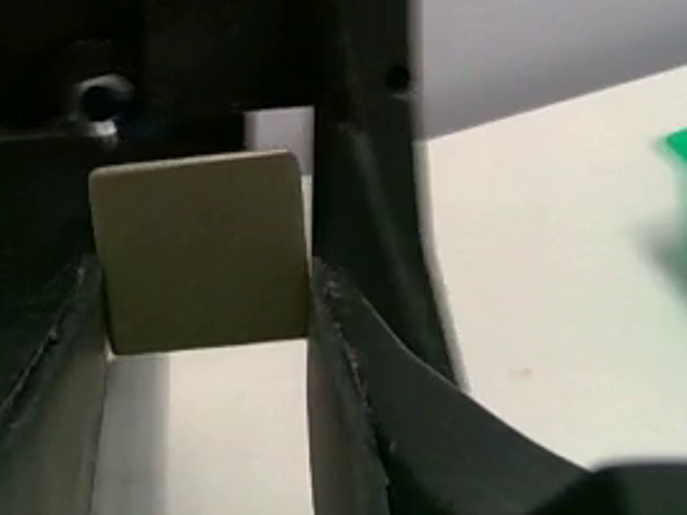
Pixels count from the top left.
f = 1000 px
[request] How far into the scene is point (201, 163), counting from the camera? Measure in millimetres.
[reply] It's roughly 132 millimetres from the lens.
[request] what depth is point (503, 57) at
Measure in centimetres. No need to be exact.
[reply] Close to 77 centimetres.
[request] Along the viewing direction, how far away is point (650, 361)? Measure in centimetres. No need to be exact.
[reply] Close to 54 centimetres.
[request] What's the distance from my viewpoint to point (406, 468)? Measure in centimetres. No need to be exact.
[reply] Maybe 8 centimetres.
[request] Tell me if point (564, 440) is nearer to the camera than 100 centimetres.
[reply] yes
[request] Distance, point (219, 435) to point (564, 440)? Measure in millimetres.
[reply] They're about 191 millimetres apart.
